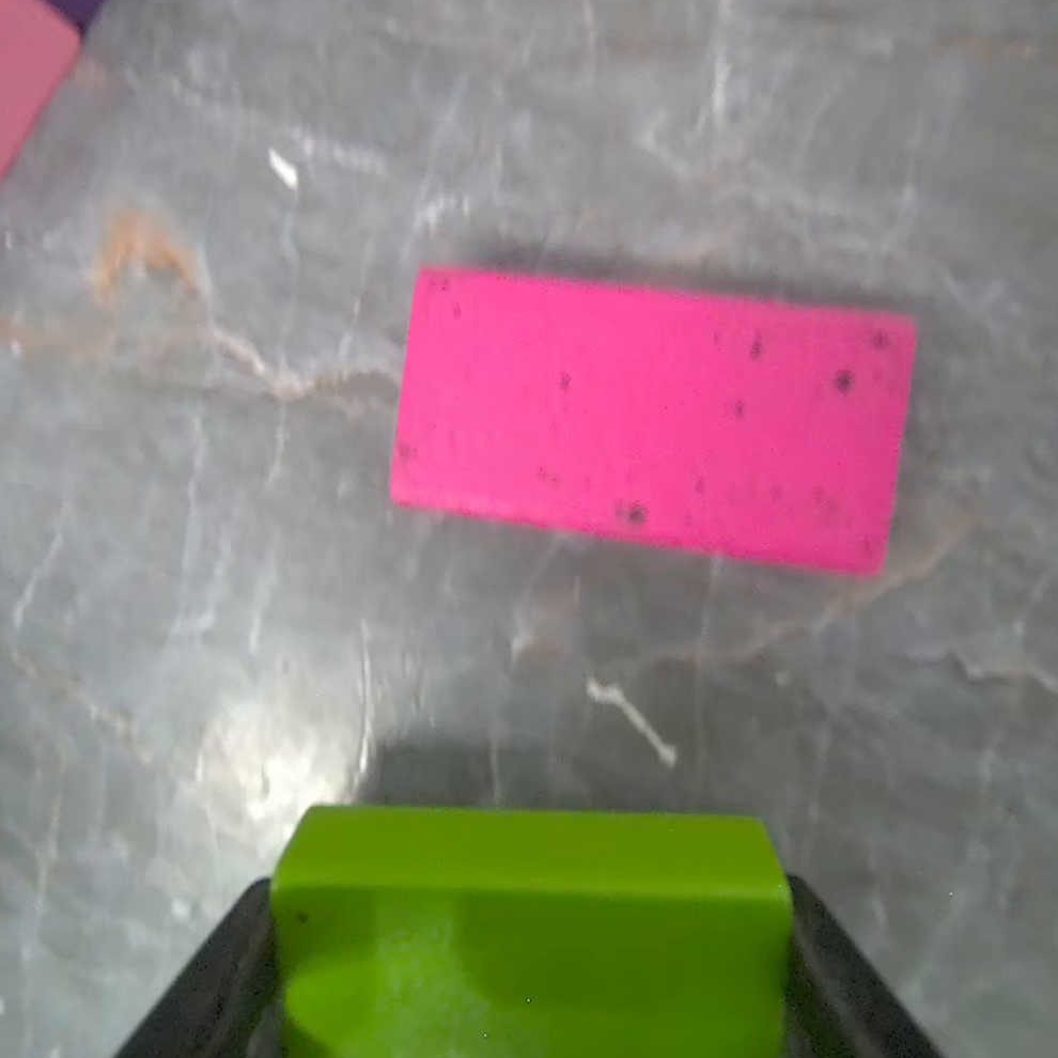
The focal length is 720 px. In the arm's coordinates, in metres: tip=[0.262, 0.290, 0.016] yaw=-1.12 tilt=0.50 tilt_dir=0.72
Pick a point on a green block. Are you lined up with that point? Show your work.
Green block: at (532, 954)
Going straight down, the gripper lands at: (530, 914)
Gap right in the picture ~ 0.002 m
Gap up in the picture ~ 0.001 m
Picture right, in the arm's axes = (cos(yaw), sin(yaw)) = (cos(-1.12), sin(-1.12)) = (0.436, -0.900)
Picture up, in the arm's axes = (-sin(yaw), cos(yaw)) = (0.900, 0.436)
Move = gap right * picture right + gap up * picture up = 0.002 * (0.436, -0.900) + 0.001 * (0.900, 0.436) = (0.002, -0.001) m
Goal = tip + move = (0.262, 0.290) + (0.002, -0.001) = (0.264, 0.289) m
Length of the move = sqrt(0.002**2 + (-0.001)**2) = 0.002 m
Lined up (within 0.02 m)? 0.002 < 0.02, so yes
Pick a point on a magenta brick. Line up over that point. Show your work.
Magenta brick: at (655, 420)
Going straight down, the gripper lands at: (530, 914)
Gap right in the picture ~ 0.016 m
Gap up in the picture ~ 0.060 m
Picture right, in the arm's axes = (cos(yaw), sin(yaw)) = (cos(-1.12), sin(-1.12)) = (0.436, -0.900)
Picture up, in the arm's axes = (-sin(yaw), cos(yaw)) = (0.900, 0.436)
Move = gap right * picture right + gap up * picture up = 0.016 * (0.436, -0.900) + 0.060 * (0.900, 0.436) = (0.061, 0.012) m
Goal = tip + move = (0.262, 0.290) + (0.061, 0.012) = (0.323, 0.302) m
Length of the move = sqrt(0.061**2 + 0.012**2) = 0.062 m
Lined up before the move (within 0.02 m)? 0.062 >= 0.02, so no
